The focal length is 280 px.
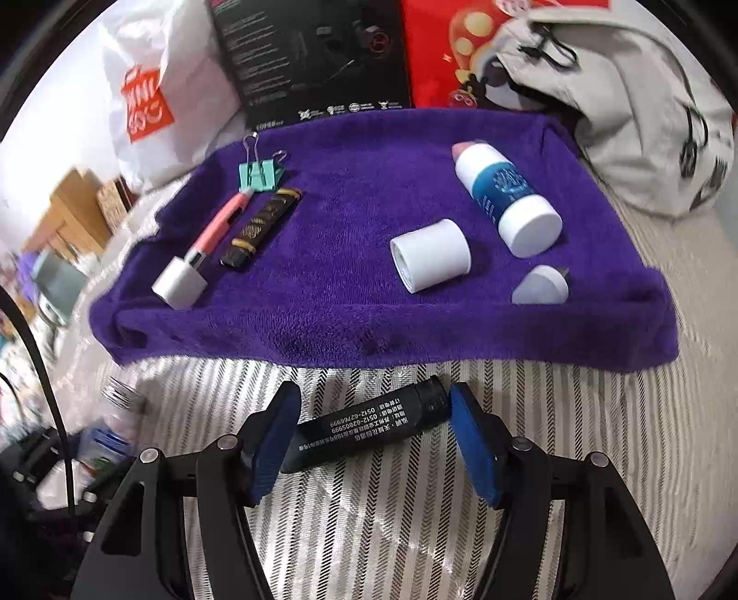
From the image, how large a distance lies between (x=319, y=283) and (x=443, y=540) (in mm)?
144

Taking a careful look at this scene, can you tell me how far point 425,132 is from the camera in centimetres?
20.8

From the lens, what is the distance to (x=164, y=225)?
6.70 inches

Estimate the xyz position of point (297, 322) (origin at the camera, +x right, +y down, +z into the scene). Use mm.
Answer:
(-30, 4, 107)

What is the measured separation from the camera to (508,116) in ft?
0.603

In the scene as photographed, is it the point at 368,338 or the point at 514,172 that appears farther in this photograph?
the point at 514,172

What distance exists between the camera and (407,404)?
112mm

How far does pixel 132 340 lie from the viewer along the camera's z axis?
0.472 ft

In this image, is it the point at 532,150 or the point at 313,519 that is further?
the point at 532,150

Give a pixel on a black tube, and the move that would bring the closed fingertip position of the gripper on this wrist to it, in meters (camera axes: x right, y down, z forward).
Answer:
[369, 426], offset (-0.003, 0.010, -0.020)

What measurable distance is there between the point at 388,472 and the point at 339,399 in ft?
0.132

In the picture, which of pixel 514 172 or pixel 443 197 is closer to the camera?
pixel 514 172

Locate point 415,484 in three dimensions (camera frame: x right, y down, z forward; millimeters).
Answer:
(17, 72, 103)

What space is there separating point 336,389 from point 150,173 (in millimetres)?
408

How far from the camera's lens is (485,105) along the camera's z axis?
8.87 inches

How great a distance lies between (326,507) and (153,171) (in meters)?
0.440

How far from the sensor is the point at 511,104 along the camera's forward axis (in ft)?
0.703

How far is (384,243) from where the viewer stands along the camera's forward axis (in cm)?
16.4
